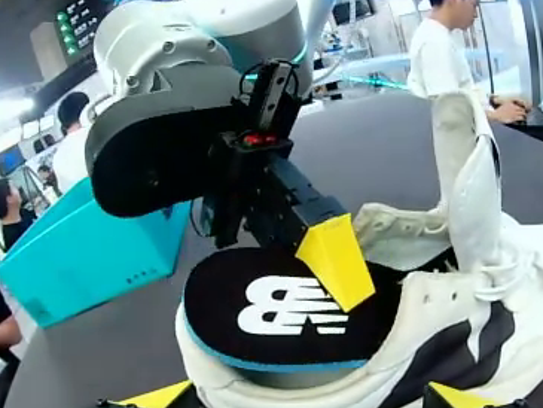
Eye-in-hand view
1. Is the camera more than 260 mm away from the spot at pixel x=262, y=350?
Nope
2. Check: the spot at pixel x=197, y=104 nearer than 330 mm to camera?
Yep
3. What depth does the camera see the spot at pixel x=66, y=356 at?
327 mm
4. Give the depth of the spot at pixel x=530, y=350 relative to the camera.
119 mm
